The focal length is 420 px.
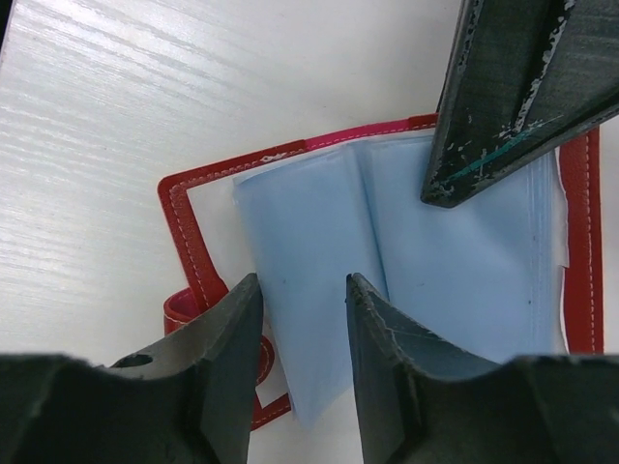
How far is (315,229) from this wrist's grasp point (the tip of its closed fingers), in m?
0.019

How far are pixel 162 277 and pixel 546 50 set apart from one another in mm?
142

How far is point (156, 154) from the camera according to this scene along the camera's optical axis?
0.486ft

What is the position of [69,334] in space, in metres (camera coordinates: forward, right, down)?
(0.143, -0.083, 0.036)

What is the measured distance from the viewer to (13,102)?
0.430 ft

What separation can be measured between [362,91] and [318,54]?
0.024 meters

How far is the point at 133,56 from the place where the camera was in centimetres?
14.3

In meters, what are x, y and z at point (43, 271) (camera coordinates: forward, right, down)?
(0.138, -0.089, 0.013)

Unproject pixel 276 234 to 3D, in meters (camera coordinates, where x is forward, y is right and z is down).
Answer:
(0.151, -0.012, 0.001)

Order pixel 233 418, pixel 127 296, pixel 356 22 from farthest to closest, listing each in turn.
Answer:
pixel 356 22 → pixel 127 296 → pixel 233 418

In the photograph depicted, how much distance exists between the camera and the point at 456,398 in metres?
0.046

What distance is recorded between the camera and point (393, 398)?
0.067 meters

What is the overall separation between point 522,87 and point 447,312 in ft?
0.284

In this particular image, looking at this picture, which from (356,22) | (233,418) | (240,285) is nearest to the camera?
(233,418)

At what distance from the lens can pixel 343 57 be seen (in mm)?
172

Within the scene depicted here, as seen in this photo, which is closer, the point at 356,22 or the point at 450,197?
the point at 450,197

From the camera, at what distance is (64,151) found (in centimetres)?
13.8

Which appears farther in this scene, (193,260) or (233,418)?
(193,260)

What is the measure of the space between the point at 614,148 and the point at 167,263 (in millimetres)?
250

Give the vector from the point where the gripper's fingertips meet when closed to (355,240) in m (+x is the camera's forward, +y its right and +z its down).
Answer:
(0.008, 0.019, -0.014)

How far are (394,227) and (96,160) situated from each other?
0.108 metres

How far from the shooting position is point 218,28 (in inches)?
5.99

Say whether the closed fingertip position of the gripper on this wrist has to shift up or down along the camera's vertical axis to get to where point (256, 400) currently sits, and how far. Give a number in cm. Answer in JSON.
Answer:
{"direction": "down", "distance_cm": 5.2}

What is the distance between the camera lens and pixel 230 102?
156 mm

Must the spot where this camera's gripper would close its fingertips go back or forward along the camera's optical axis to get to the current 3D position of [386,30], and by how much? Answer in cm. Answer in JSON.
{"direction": "forward", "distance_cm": 2.8}

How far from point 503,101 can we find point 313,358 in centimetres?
11.2
